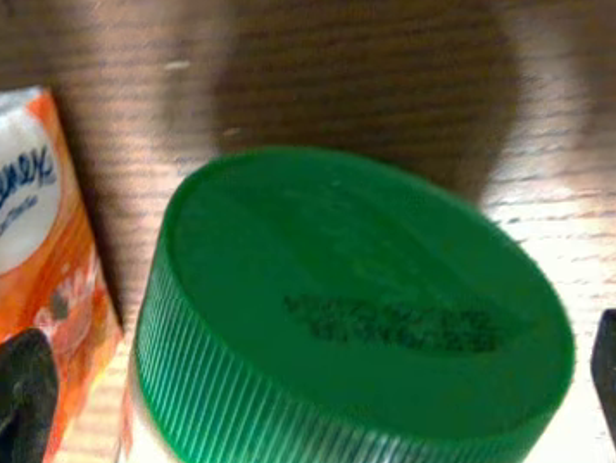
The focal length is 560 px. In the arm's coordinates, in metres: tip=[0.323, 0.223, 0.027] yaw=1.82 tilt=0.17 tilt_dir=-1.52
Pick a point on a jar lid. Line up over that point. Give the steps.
Jar lid: at (351, 315)
Going straight down, the gripper lands at: (338, 252)
Gap right in the image ≈ 0.007 m
Gap up in the image ≈ 0.021 m, ignoring height (the point only appears below the landing spot because of the viewpoint)
Image right, in the arm's axes = (cos(yaw), sin(yaw)) = (cos(1.82), sin(1.82)) = (-0.247, 0.969)
Image up, in the arm's axes = (-sin(yaw), cos(yaw)) = (-0.969, -0.247)
Move = gap right · image right + gap up · image up = 0.007 · (-0.247, 0.969) + 0.021 · (-0.969, -0.247) = (-0.022, 0.002) m
Target = tip + move = (0.323, 0.223) + (-0.022, 0.002) = (0.301, 0.225) m
Distance to move = √((-0.022)² + 0.002²) = 0.022 m
Lined up before the move (within 0.02 m)? 0.022 ≥ 0.02, so no
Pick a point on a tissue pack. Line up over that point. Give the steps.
Tissue pack: at (6, 230)
Going straight down, the gripper lands at: (338, 252)
Gap right in the image ≈ -0.057 m
Gap up in the image ≈ 0.018 m
Image right, in the arm's axes = (cos(yaw), sin(yaw)) = (cos(1.82), sin(1.82)) = (-0.247, 0.969)
Image up, in the arm's axes = (-sin(yaw), cos(yaw)) = (-0.969, -0.247)
Move = gap right · image right + gap up · image up = -0.057 · (-0.247, 0.969) + 0.018 · (-0.969, -0.247) = (-0.003, -0.060) m
Target = tip + move = (0.323, 0.223) + (-0.003, -0.060) = (0.320, 0.163) m
Distance to move = √((-0.003)² + (-0.060)²) = 0.060 m
Lined up before the move (within 0.02 m)? 0.060 ≥ 0.02, so no
